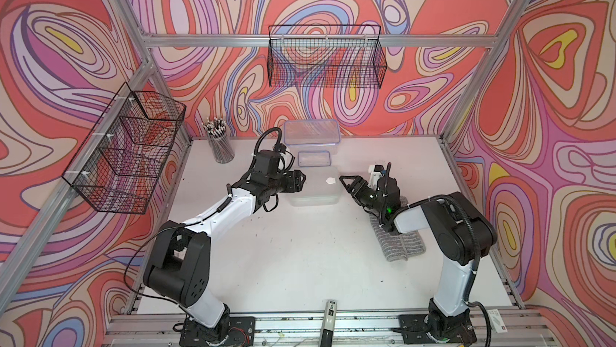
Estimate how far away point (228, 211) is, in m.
0.55
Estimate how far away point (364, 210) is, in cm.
86.8
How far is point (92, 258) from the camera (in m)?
0.71
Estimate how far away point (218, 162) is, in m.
1.13
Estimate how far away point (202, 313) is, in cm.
56.5
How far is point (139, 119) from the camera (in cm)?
76.5
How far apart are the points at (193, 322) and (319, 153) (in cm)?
69.5
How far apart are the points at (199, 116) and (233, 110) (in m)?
0.15
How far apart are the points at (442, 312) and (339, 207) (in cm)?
45.2
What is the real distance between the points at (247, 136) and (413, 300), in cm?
91.4
